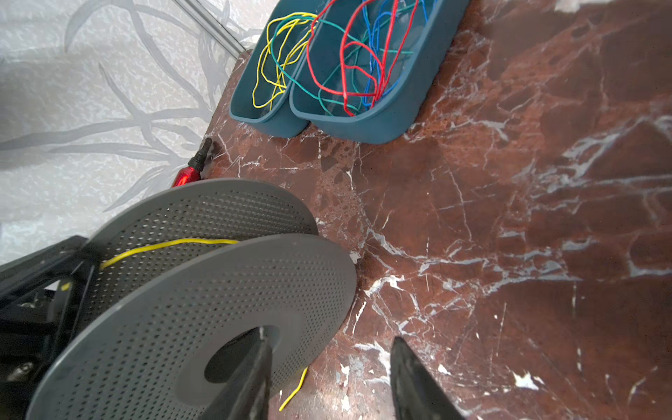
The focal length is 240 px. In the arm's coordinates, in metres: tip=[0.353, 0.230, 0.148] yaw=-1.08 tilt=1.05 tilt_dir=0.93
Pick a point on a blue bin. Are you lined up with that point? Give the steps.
Blue bin: at (381, 123)
Where the gripper would land if it went straight down: (423, 336)
Error right in the picture ≈ 0.005 m, after correcting for the viewing angle (in raw pixels, the point is left of the landing spot)
Error up in the picture ≈ 0.177 m
Picture right, in the arm's axes = (cos(yaw), sin(yaw)) = (cos(-1.08), sin(-1.08)) = (0.471, -0.882)
Picture up, in the arm's axes = (-sin(yaw), cos(yaw)) = (0.882, 0.471)
Move = error right × picture right + error up × picture up = 0.005 × (0.471, -0.882) + 0.177 × (0.882, 0.471) = (0.158, 0.079) m
Goal = tip + move = (0.353, 0.230) + (0.158, 0.079) = (0.511, 0.309) m
Length of the move = √(0.158² + 0.079²) = 0.177 m
Lined up (within 0.02 m)? 0.177 ≥ 0.02, so no
